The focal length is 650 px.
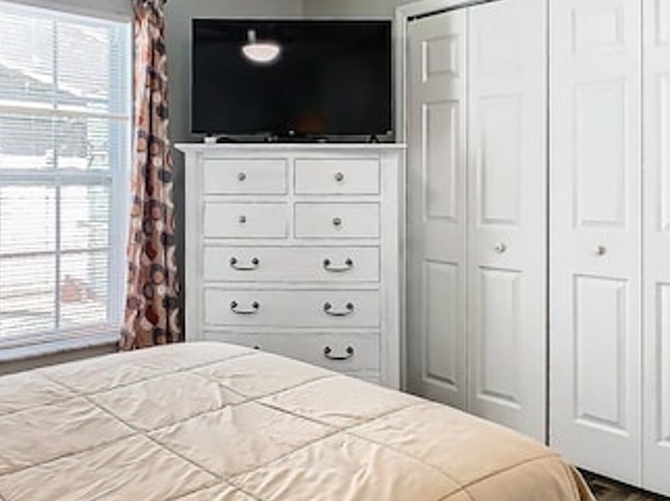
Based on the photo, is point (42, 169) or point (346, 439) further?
point (42, 169)

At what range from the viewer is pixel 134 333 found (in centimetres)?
329

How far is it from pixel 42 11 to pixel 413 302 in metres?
2.46

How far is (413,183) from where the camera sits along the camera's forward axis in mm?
3646

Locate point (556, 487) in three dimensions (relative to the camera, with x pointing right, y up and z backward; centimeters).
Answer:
(48, -52, -154)

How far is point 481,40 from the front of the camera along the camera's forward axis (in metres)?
3.26

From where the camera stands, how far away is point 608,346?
9.75ft

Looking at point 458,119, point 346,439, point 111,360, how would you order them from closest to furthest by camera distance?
1. point 346,439
2. point 111,360
3. point 458,119

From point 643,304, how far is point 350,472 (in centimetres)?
193

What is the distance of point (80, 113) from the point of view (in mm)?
3158

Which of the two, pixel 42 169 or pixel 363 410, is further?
pixel 42 169

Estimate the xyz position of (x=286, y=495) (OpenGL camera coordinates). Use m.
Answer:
(-0.10, -0.47, -1.29)

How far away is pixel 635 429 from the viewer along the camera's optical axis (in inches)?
115

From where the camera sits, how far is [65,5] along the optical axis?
3.03m

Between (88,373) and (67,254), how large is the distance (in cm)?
137

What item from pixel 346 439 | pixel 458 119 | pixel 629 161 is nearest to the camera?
pixel 346 439

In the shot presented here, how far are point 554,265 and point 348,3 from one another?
1976 mm

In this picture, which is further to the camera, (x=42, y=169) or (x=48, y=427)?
(x=42, y=169)

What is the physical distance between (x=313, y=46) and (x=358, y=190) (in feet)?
2.79

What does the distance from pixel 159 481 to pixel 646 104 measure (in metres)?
2.41

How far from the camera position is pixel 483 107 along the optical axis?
10.8 feet

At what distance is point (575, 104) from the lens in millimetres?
2963

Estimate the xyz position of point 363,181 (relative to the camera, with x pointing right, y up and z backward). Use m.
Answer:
(0.13, 0.35, -3.26)
